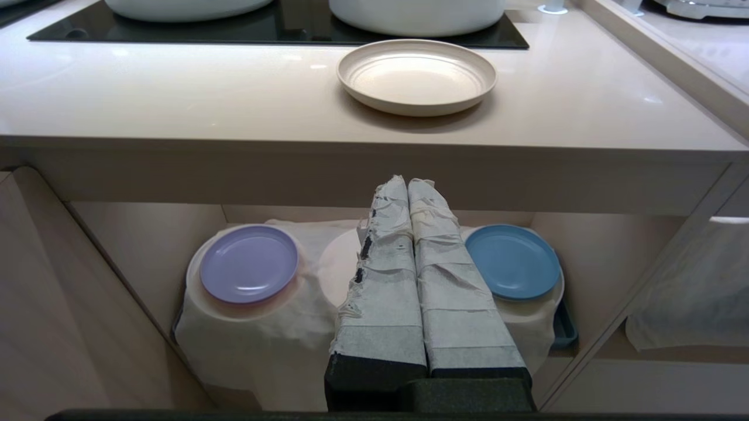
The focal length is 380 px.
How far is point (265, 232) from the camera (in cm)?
86.0
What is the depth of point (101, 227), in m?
0.558
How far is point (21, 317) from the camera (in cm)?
44.1
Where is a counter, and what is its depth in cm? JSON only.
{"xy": [175, 99], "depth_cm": 47.2}
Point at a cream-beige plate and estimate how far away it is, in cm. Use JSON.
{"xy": [416, 75], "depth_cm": 52.7}
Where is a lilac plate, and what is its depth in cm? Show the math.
Position in the image: (248, 264)
Opposite edges: (199, 269), (299, 260)
Apparent size = √((299 - 199)² + (269 - 260)²) = 100 px
True size ≈ 20.3 cm
Distance from the camera = focal length × true size / apparent size = 380 × 20.3 / 100 = 77.1 cm
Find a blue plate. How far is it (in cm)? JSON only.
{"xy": [512, 261], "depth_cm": 82.2}
